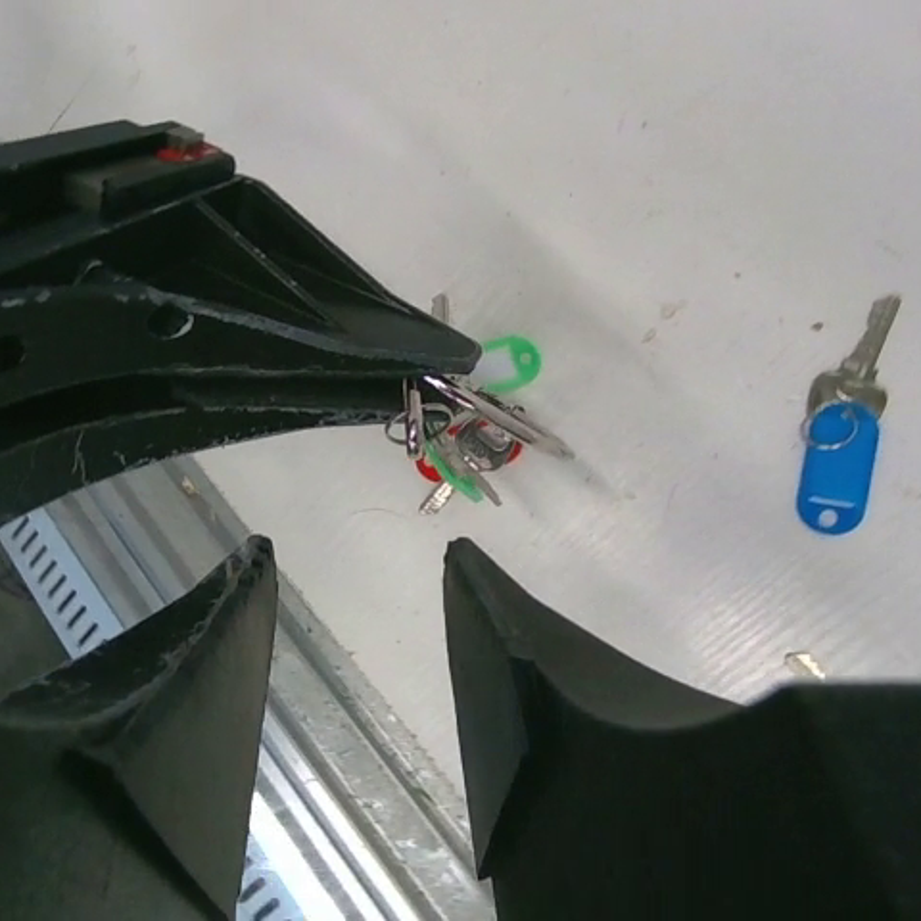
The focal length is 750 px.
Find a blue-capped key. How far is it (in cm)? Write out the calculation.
Location: (845, 430)
Endpoints: (830, 534), (844, 402)
Size in pixels = sqrt((844 - 830)^2 + (534 - 402)^2) = 133 px
True size ≈ 4.9 cm
Depth = focal length * true size / size in pixels = 750 * 4.9 / 133 = 27.6 cm
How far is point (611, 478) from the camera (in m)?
0.304
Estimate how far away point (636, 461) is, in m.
0.301
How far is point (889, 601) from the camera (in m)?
0.264
